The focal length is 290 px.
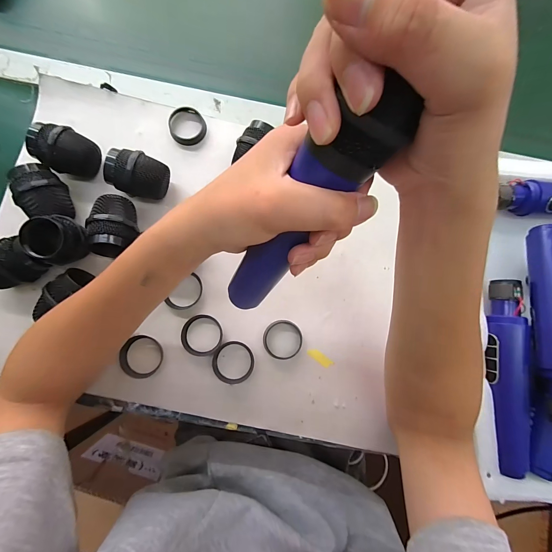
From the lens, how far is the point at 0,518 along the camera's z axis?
176 mm

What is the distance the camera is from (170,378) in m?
0.313

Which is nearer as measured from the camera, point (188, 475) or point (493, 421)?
point (493, 421)

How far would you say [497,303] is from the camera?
1.007 feet

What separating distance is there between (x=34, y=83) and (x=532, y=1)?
111.2cm

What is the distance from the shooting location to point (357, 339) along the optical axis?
330 mm

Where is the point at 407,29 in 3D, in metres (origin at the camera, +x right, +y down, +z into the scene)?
(0.042, -0.078, 0.092)

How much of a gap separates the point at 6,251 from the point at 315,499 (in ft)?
1.520

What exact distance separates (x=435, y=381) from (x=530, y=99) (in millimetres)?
1082

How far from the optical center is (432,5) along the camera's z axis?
0.292 ft

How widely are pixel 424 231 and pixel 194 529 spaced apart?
318 mm

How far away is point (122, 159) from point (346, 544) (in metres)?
0.538

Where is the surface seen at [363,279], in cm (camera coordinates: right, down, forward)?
(10.2, 0.5, 33.7)

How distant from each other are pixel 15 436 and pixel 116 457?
60.8cm

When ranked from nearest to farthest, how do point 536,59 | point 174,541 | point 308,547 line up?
point 174,541
point 308,547
point 536,59

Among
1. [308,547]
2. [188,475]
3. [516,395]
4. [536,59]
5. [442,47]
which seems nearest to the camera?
[442,47]

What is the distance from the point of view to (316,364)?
0.324m

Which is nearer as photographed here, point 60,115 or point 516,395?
point 516,395

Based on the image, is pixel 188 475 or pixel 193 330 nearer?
pixel 193 330

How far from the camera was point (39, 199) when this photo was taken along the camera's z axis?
0.946 ft

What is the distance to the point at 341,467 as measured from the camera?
42.9 cm

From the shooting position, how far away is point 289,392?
1.039 ft

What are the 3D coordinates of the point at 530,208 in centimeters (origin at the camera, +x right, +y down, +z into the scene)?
(28.0, -7.4, 31.7)
